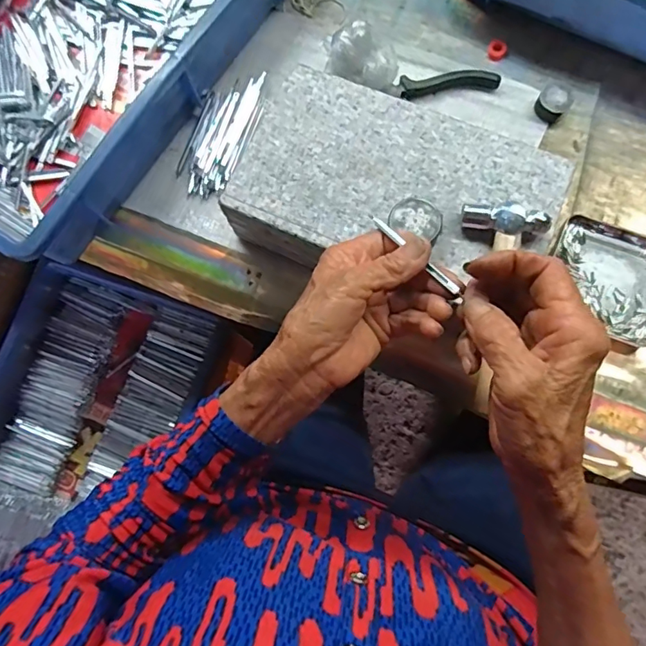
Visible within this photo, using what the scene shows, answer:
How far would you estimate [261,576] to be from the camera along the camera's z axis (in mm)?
274

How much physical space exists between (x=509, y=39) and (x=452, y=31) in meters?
0.059

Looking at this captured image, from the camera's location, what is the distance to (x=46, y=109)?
50.6cm

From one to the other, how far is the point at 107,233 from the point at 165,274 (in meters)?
0.069

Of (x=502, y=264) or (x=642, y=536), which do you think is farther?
(x=642, y=536)

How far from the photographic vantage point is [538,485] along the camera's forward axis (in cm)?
24.7

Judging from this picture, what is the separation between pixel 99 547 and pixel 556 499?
260 millimetres

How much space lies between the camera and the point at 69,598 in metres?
0.254

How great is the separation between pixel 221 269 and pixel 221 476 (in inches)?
9.00

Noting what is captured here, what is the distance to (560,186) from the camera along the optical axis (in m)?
0.377

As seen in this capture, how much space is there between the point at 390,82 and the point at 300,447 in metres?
0.368

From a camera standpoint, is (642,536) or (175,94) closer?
(175,94)

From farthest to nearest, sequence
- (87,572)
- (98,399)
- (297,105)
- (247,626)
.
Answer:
1. (98,399)
2. (297,105)
3. (87,572)
4. (247,626)

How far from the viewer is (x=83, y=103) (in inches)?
19.94

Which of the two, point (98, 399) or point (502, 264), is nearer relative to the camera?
point (502, 264)

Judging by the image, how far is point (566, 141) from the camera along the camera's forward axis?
46.8 centimetres

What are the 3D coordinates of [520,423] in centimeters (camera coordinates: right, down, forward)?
(9.3, 4.7, 23.3)

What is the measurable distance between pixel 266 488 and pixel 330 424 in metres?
0.104

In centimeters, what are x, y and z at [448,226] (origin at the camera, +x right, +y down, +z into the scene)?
(9.6, -7.4, 37.6)

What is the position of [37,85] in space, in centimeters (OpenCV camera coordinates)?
(-29.3, -24.4, 50.7)

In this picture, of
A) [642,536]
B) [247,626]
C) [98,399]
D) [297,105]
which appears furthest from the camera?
[642,536]

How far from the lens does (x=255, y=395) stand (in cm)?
28.7

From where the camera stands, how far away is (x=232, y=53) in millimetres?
511
